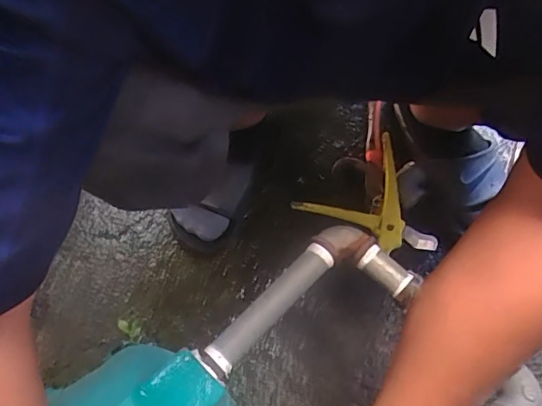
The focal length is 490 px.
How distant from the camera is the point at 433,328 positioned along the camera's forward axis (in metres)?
0.360

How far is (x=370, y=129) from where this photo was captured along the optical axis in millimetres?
755

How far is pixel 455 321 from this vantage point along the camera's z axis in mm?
352

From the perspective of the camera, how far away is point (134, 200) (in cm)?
36.5

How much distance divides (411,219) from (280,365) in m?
0.270

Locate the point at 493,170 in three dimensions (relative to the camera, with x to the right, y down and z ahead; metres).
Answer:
(0.304, -0.045, 0.685)

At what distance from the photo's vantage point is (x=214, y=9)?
0.260 meters

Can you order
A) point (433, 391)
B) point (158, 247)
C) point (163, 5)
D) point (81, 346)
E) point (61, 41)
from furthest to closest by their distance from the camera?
point (158, 247) > point (81, 346) > point (433, 391) > point (163, 5) > point (61, 41)

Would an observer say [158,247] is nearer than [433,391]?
No

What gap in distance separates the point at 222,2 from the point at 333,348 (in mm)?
484

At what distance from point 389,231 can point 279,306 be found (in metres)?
0.302

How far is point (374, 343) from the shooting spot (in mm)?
635

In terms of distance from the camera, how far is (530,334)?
1.109ft

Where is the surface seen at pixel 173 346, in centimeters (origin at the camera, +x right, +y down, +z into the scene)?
(-12.3, 17.9, 60.8)

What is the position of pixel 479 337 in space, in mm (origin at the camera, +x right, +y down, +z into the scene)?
(144, 93, 345)

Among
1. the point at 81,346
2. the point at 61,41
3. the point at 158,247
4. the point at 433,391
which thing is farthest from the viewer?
the point at 158,247

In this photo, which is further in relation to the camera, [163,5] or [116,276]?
[116,276]

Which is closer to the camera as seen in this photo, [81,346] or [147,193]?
[147,193]

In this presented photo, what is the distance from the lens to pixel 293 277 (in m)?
0.427

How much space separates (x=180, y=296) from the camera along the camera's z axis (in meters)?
0.636

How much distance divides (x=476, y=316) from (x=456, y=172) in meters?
0.378

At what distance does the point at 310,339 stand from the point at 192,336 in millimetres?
151

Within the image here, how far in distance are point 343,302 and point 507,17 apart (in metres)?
0.429
